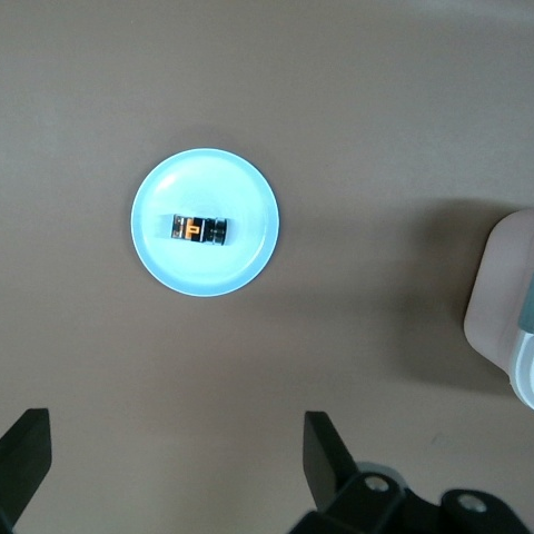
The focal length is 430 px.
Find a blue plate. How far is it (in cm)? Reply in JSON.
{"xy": [201, 183], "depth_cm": 54.7}
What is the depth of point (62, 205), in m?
0.557
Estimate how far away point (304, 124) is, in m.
0.537
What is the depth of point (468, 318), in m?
0.562
